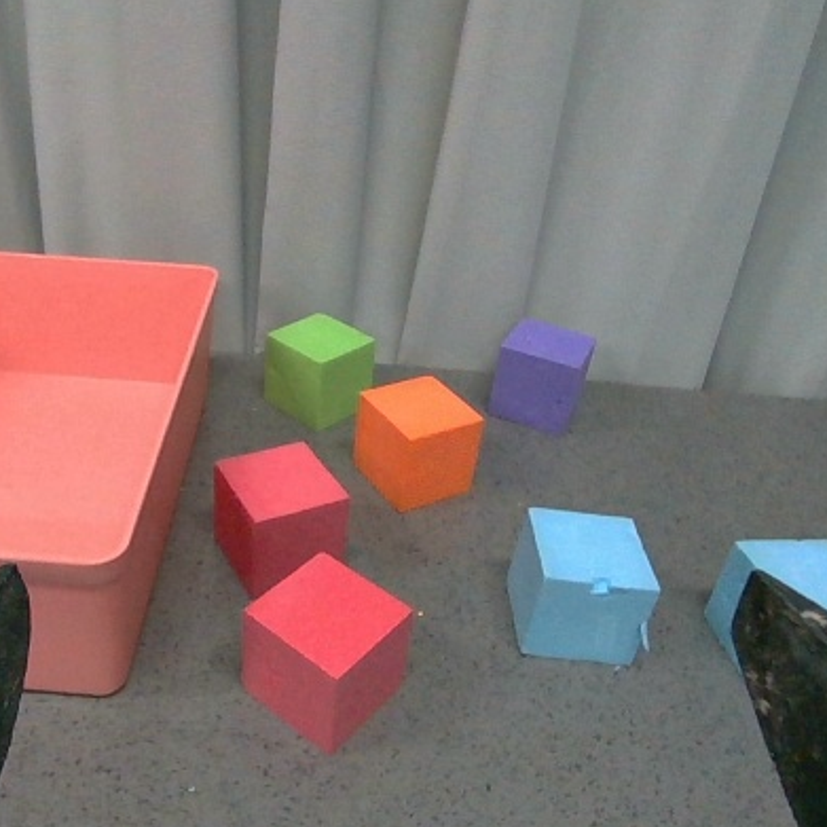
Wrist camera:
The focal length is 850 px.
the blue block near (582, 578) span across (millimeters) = 84
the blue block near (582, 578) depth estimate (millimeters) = 431
